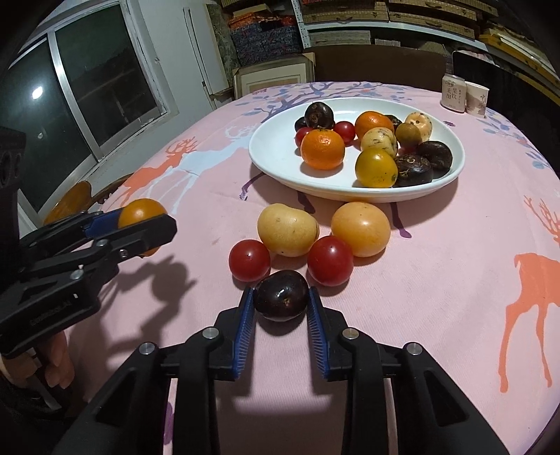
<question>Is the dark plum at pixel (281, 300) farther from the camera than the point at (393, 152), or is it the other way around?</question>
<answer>The point at (393, 152)</answer>
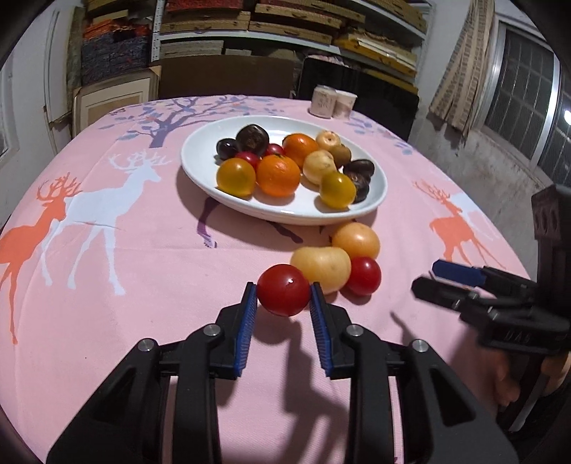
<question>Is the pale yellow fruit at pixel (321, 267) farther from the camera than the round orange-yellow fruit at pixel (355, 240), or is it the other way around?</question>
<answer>The round orange-yellow fruit</answer>
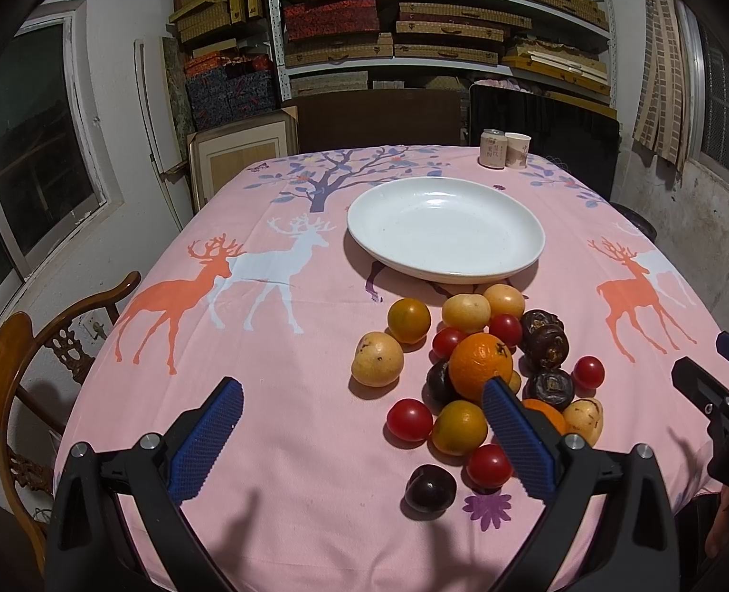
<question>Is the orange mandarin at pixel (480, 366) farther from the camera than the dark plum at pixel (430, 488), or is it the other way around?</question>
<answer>The orange mandarin</answer>
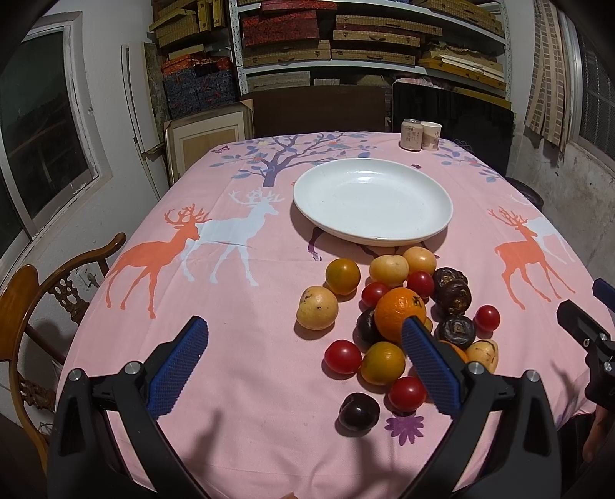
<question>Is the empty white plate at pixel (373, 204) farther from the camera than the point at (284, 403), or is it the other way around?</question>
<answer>The empty white plate at pixel (373, 204)</answer>
